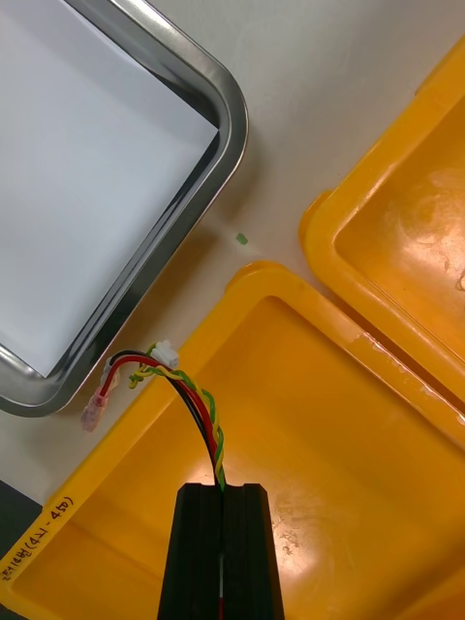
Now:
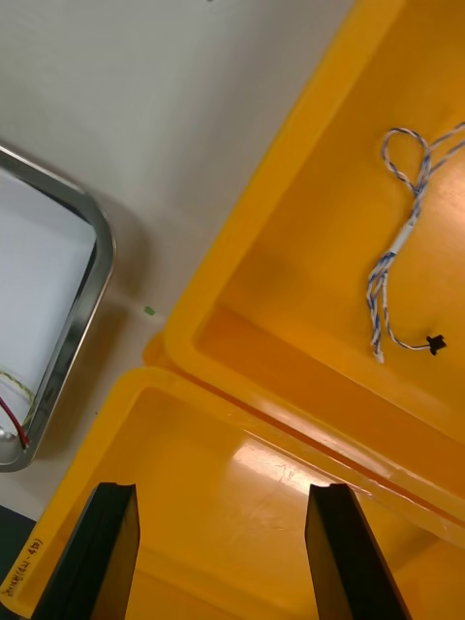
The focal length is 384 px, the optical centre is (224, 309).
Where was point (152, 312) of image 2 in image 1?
[245, 241]
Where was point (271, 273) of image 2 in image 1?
[385, 210]
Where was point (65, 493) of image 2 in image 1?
[123, 434]
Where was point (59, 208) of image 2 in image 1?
[174, 102]
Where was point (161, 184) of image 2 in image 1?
[290, 95]
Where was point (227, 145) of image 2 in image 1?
[369, 64]
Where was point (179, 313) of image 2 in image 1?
[333, 204]
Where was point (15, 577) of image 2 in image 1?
[22, 552]
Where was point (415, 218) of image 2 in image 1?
out of view
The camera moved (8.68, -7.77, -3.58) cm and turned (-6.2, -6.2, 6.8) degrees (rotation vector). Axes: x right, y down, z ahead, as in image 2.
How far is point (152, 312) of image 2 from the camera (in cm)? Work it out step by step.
In image 1: (245, 241)
Lens distortion: small
With the camera's turn undone = (245, 241) rotated by (6.2, 6.2, -6.8) degrees = (277, 192)
Disparity in x = 277 - 152 = 125 px
Pixels from centre = 277 - 224 = 53 px
Depth = (focal length * move right - pixels from centre * move ahead) / disparity = (384 * 8.68 - 53 * (-3.58)) / 125 = (3333.12 - (-189.74)) / 125 = 3522.86 / 125 = 28.2 cm
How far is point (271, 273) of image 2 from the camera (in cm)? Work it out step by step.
In image 1: (385, 210)
Lens distortion: small
With the camera's turn undone = (385, 210) rotated by (6.2, 6.2, -6.8) degrees = (427, 135)
Disparity in x = 427 - 271 = 156 px
Pixels from centre = 427 - 224 = 203 px
Depth = (focal length * move right - pixels from centre * move ahead) / disparity = (384 * 8.68 - 203 * (-3.58)) / 156 = (3333.12 - (-726.74)) / 156 = 4059.86 / 156 = 26.0 cm
